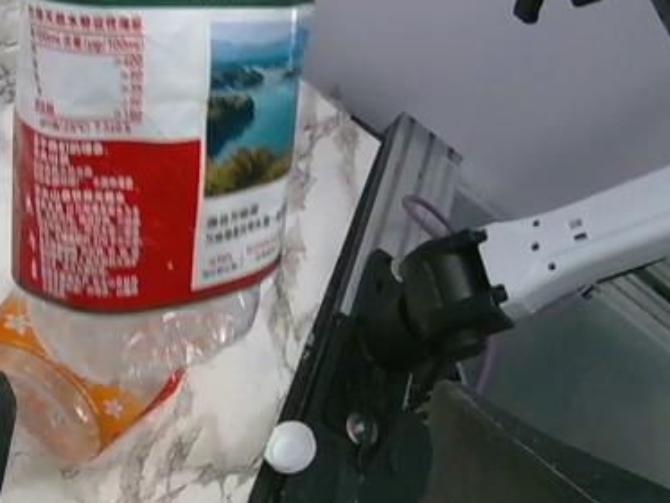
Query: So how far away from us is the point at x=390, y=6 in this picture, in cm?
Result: 74.7 centimeters
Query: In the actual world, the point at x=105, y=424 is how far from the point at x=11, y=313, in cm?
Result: 8.5 centimeters
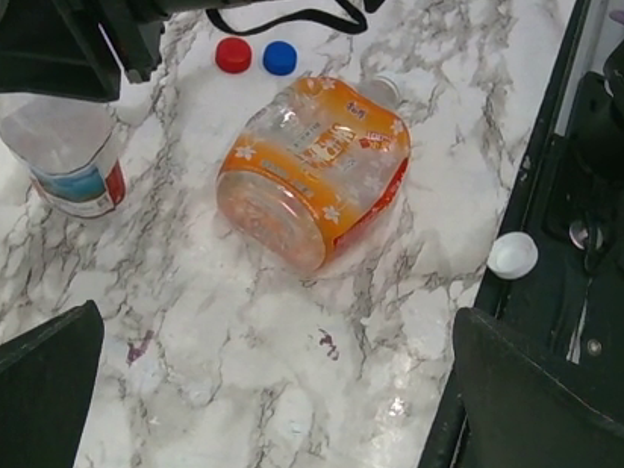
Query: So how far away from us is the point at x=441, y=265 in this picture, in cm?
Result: 47.8 centimeters
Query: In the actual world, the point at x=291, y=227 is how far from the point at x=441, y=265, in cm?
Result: 14.1 centimeters
